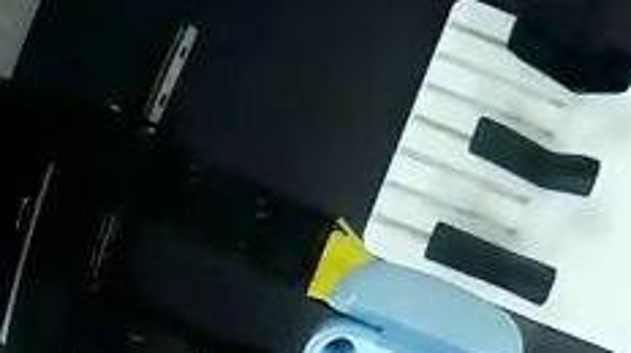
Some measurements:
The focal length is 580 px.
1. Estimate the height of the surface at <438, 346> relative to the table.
Around 0.186 meters.
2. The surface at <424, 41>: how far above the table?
Around 0.000 meters.
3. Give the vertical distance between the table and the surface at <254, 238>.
Around 0.179 meters.
